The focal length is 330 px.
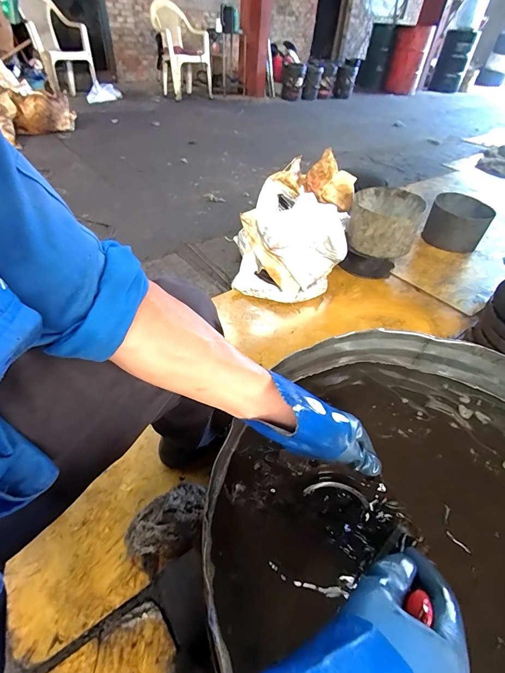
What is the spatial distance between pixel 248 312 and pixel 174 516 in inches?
30.14

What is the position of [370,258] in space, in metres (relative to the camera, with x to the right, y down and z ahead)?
(0.510, -0.338, 1.436)

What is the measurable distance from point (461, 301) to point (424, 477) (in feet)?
3.566

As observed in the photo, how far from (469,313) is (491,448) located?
944 millimetres

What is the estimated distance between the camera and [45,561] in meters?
0.667

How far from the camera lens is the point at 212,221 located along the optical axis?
1805mm

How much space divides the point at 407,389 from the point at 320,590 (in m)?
0.355

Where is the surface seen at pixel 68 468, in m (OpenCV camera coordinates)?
(-0.226, 0.162, 0.408)

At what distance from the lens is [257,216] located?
137.9 centimetres

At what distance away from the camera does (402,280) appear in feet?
4.734

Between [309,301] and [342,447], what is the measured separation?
0.963m

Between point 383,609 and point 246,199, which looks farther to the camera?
point 246,199

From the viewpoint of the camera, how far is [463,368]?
1.901ft

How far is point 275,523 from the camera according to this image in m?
0.421

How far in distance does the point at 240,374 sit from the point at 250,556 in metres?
0.214

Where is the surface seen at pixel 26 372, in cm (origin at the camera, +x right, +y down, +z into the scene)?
(-24.6, 3.9, 36.2)

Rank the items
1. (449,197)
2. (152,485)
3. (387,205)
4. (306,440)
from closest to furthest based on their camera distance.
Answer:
(306,440), (152,485), (387,205), (449,197)

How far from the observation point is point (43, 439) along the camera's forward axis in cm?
37.7

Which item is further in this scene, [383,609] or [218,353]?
[218,353]

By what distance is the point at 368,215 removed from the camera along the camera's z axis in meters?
1.288

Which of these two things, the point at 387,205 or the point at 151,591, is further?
the point at 387,205

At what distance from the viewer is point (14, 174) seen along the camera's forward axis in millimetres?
238

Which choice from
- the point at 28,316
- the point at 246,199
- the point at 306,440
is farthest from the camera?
the point at 246,199
